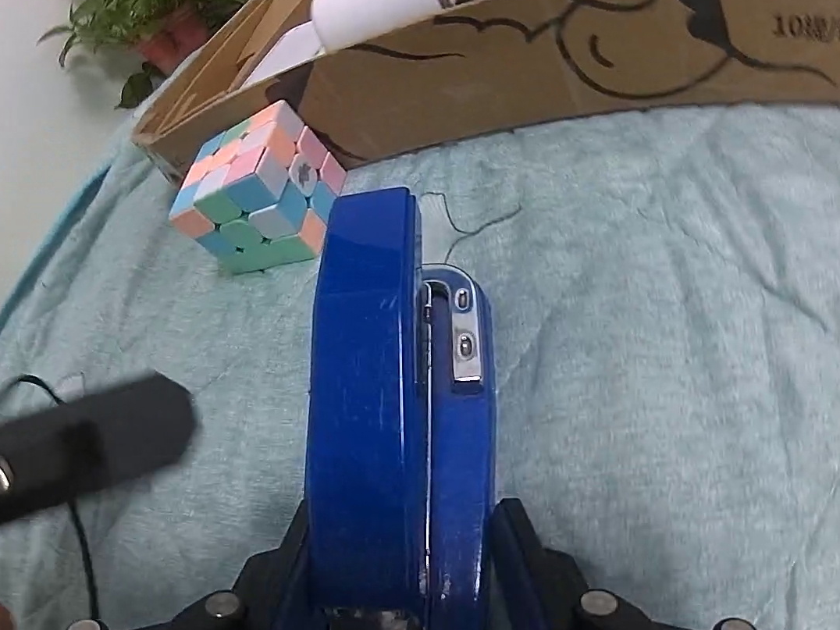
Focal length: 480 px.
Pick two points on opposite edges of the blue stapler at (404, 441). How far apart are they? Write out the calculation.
Real size: about 4.9 cm
Opposite edges: (306, 436), (494, 447)
Size in pixels = sqrt((494 - 306)^2 + (447 - 436)^2) = 188 px
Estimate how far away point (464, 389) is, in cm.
13.1
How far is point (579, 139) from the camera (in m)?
0.178
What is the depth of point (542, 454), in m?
0.135
